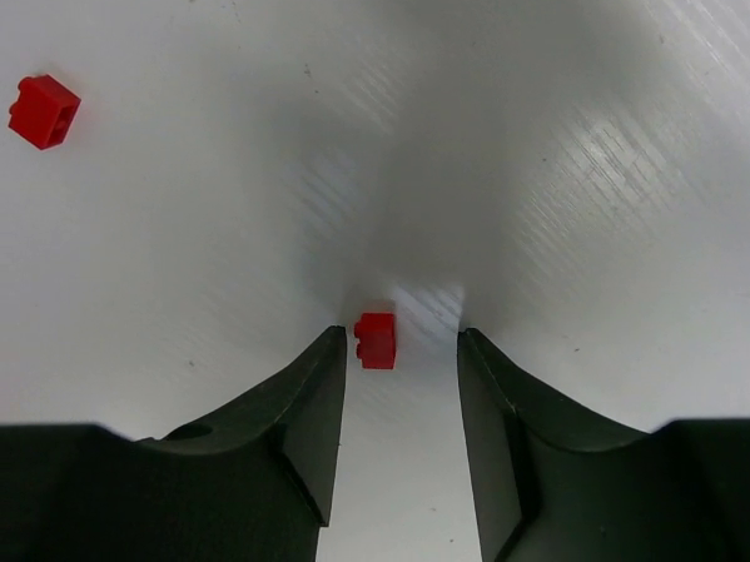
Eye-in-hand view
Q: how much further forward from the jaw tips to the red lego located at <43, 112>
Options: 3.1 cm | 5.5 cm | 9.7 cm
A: 3.1 cm
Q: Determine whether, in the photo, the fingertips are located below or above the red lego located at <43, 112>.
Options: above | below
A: below
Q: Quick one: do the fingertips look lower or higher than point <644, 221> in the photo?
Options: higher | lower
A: lower
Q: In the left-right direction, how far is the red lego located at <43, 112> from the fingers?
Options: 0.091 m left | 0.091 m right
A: 0.091 m left
